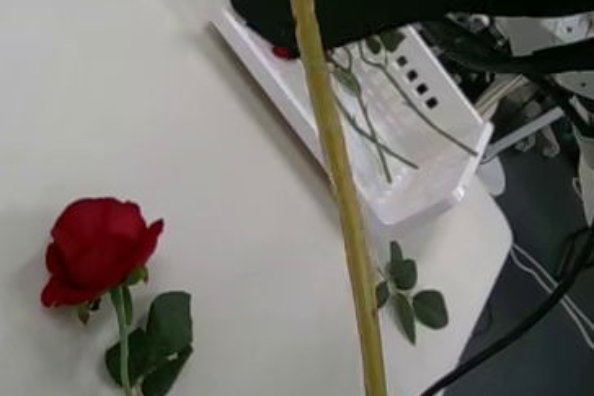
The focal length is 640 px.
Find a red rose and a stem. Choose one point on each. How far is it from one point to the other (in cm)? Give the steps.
Red rose: at (87, 250), depth: about 43.4 cm
Stem: at (116, 297), depth: about 46.1 cm
Offset in the image plane: about 4.2 cm
Depth offset = 46.1 - 43.4 = 2.7 cm
Straight-line distance = sqrt(offset in the image plane^2 + depth offset^2) = sqrt(4.2^2 + 2.7^2) = 5.0 cm
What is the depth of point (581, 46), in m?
0.198
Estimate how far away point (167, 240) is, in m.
0.559
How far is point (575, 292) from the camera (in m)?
3.168
